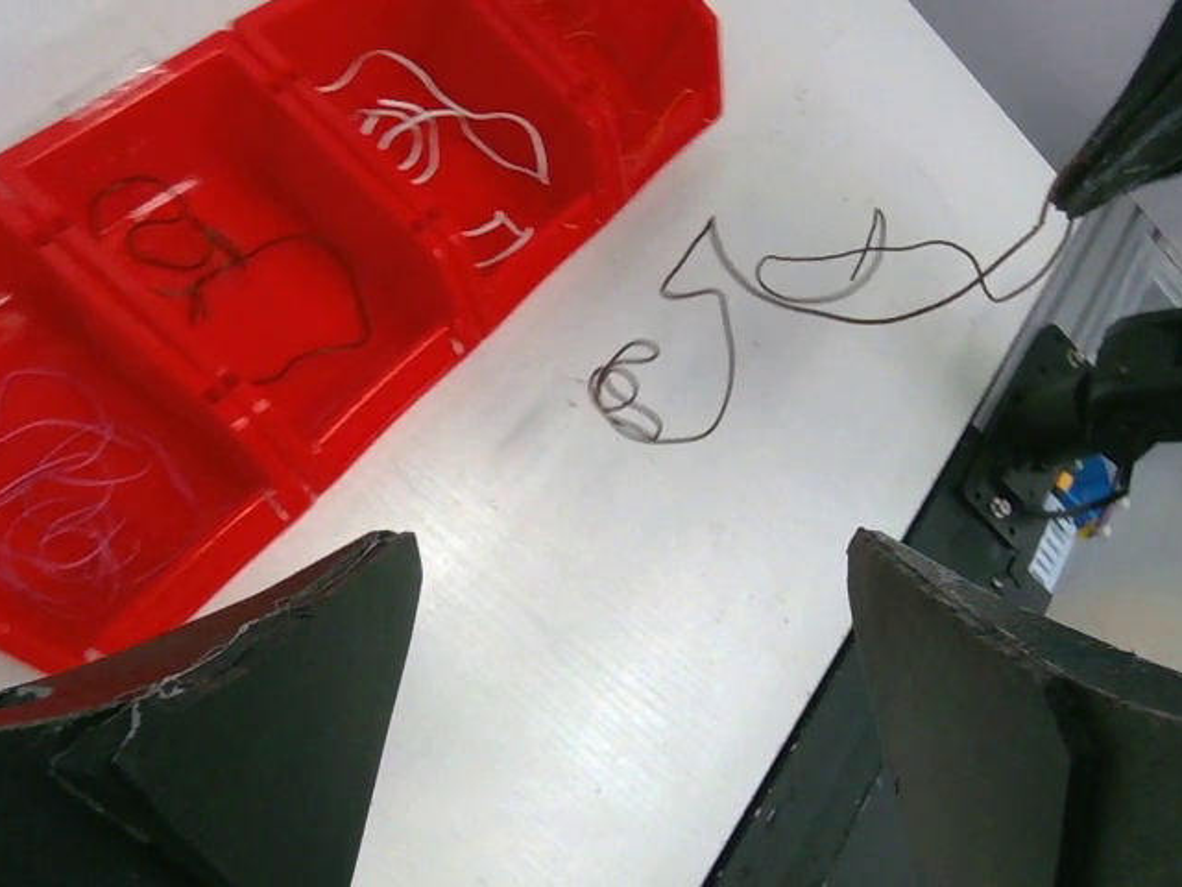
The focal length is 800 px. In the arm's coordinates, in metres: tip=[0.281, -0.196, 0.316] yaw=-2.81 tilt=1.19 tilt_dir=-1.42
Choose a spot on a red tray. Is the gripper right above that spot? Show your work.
Red tray: at (65, 498)
Going straight down, the gripper lands at: (398, 635)
Offset right in the picture: about -0.153 m
Offset up in the picture: about 0.055 m
Picture right, in the arm's axes = (cos(yaw), sin(yaw)) = (cos(-2.81), sin(-2.81)) = (-0.946, -0.326)
Picture up, in the arm's axes = (-sin(yaw), cos(yaw)) = (0.326, -0.946)
Move = offset right * picture right + offset up * picture up = -0.153 * (-0.946, -0.326) + 0.055 * (0.326, -0.946) = (0.163, -0.002) m
Goal = tip + move = (0.281, -0.196) + (0.163, -0.002) = (0.444, -0.198) m
Length of the move = sqrt(0.163^2 + (-0.002)^2) = 0.163 m
Lined up (within 0.02 m)? 0.163 >= 0.02, so no
